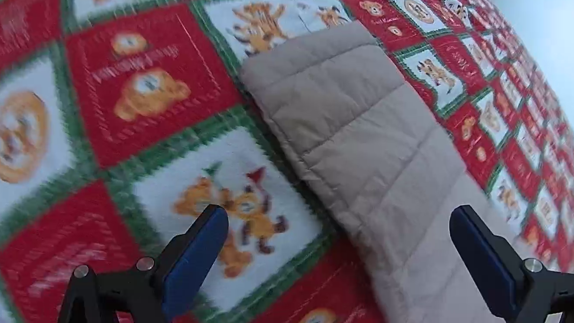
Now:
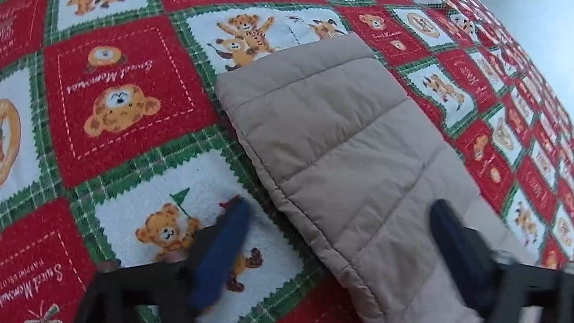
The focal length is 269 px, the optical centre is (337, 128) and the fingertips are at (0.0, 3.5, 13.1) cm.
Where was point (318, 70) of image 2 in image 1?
[330, 56]
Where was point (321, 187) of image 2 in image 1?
[337, 159]
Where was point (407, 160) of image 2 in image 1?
[406, 137]
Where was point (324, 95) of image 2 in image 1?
[336, 78]
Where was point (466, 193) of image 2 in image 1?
[454, 168]
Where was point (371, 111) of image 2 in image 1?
[375, 93]
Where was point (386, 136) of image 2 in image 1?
[388, 116]
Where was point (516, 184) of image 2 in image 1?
[501, 164]
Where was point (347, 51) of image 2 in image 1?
[353, 38]
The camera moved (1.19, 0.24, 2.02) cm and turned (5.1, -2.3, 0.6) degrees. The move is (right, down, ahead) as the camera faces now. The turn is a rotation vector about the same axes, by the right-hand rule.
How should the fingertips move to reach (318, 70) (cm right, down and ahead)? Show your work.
In image 1: (330, 56)
Lens distortion: small
Without the rotation = (330, 56) rotated by (-5.1, 2.3, -0.6) degrees = (340, 81)
Disparity in x = 340 - 318 = 22 px
Pixels from centre = 340 - 337 = 3 px
Depth = (focal length * move right - pixels from centre * move ahead) / disparity = (269 * 1.19 - 3 * 2.02) / 22 = (320.11 - 6.06) / 22 = 314.05 / 22 = 14.3 cm
Right of the camera = (x - centre x) * depth / focal length = (318 - 337) * 14.3 / 269 = -1.0 cm
Down from the camera = (y - centre y) * depth / focal length = (70 - 128) * 14.3 / 269 = -3.1 cm
From the fingertips = (right, down, depth) - fingertips = (-1.0, -3.1, 14.3) - (0.0, 3.5, 13.1) = (-1.0, -6.6, 1.2) cm
Would the fingertips close on that exact spot? no
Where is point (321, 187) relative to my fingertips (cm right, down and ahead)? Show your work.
In image 1: (337, 159)
Lens distortion: small
Without the rotation = (337, 159) rotated by (-5.1, 2.3, -0.6) degrees = (348, 184)
Disparity in x = 348 - 321 = 27 px
Pixels from centre = 348 - 337 = 11 px
Depth = (focal length * move right - pixels from centre * move ahead) / disparity = (269 * 1.19 - 11 * 2.02) / 27 = (320.11 - 22.22) / 27 = 297.89 / 27 = 11.0 cm
Right of the camera = (x - centre x) * depth / focal length = (321 - 337) * 11.0 / 269 = -0.7 cm
Down from the camera = (y - centre y) * depth / focal length = (187 - 128) * 11.0 / 269 = 2.4 cm
From the fingertips = (right, down, depth) - fingertips = (-0.7, 2.4, 11.0) - (0.0, 3.5, 13.1) = (-0.7, -1.1, -2.1) cm
Would the fingertips close on that exact spot? maybe
